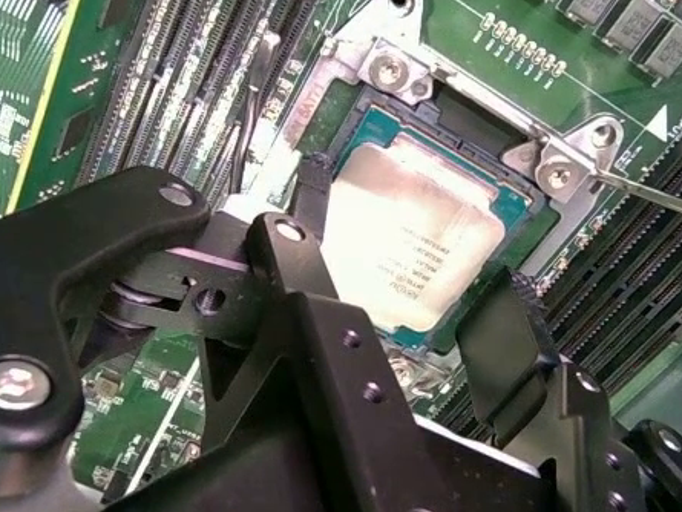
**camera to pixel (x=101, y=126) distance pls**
~14.6 cm

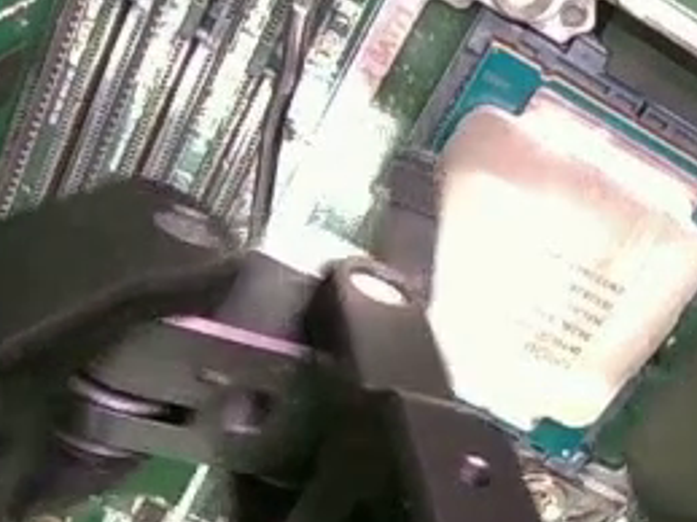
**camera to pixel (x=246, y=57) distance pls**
~15.6 cm

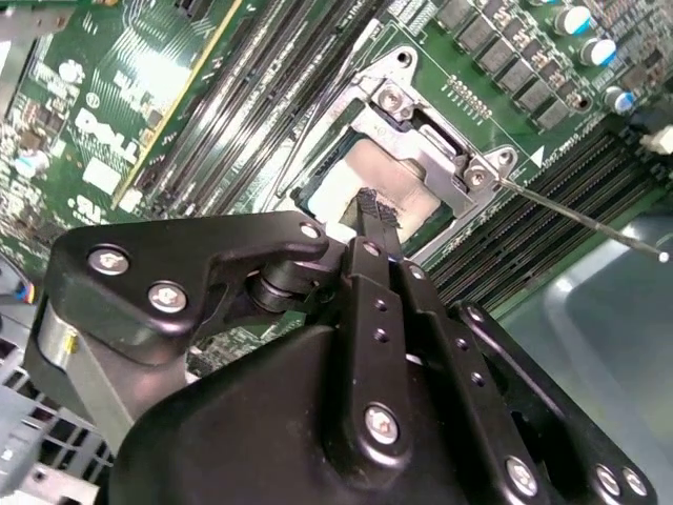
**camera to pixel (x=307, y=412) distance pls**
~6.7 cm

